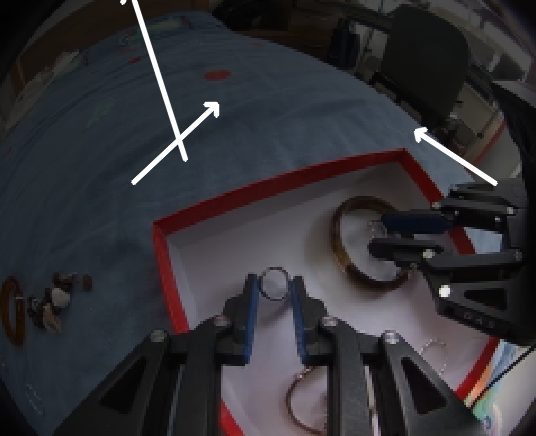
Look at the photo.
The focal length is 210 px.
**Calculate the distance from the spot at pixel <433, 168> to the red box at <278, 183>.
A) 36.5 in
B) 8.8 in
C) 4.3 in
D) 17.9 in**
B

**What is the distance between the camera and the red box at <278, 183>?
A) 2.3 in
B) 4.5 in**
B

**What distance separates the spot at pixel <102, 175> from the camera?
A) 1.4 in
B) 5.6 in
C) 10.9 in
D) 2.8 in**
B

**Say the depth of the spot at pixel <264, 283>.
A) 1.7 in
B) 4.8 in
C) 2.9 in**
B

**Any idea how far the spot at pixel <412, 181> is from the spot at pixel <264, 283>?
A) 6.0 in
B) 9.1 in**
A

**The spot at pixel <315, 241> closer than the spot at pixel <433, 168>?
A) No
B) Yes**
B

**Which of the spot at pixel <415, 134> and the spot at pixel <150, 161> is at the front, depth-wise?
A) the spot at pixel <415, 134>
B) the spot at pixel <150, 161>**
B

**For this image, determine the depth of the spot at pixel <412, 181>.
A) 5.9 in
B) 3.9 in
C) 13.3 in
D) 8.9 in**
A

